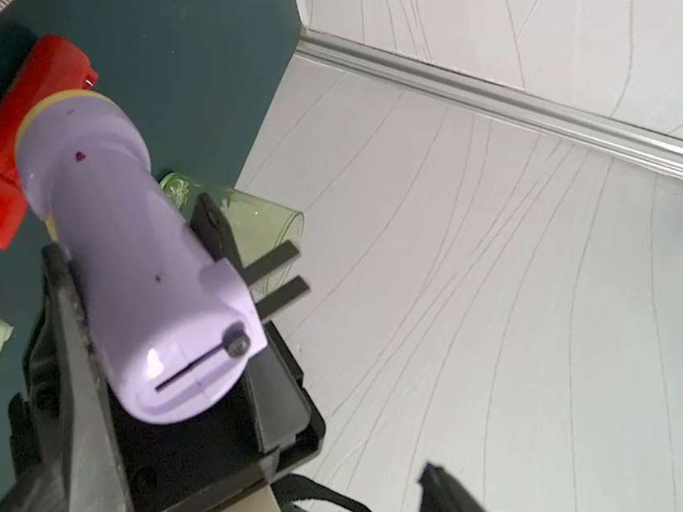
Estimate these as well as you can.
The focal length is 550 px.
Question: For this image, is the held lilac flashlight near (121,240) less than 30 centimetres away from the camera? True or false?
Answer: true

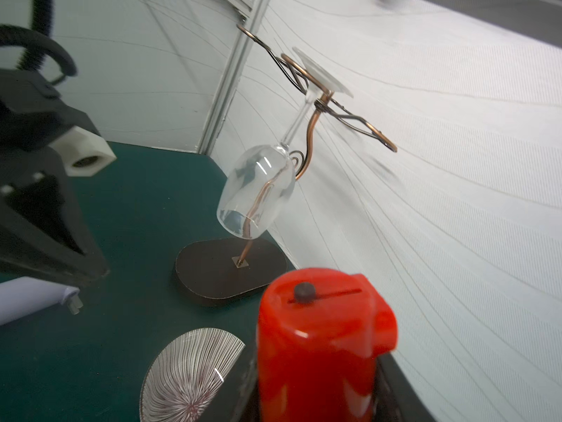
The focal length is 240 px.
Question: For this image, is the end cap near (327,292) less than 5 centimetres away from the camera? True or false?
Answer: false

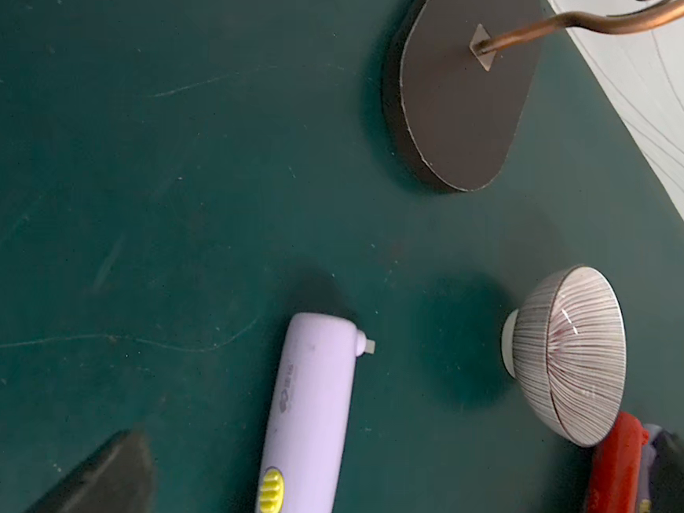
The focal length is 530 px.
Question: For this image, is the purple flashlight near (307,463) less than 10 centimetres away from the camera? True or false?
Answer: false

